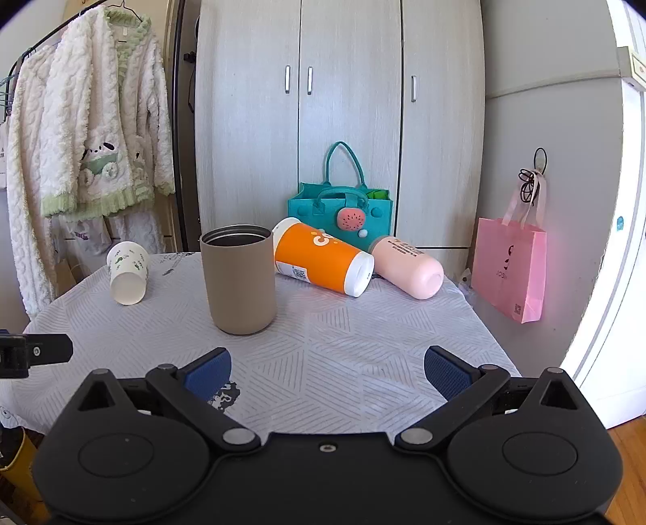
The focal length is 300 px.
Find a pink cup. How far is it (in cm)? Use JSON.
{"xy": [408, 267], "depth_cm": 38.7}
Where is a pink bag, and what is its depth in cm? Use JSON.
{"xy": [511, 267], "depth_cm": 77.1}
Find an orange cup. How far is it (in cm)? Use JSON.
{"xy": [323, 257], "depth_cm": 38.5}
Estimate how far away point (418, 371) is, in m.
0.270
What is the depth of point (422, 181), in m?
1.020
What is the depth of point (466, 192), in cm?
105.3
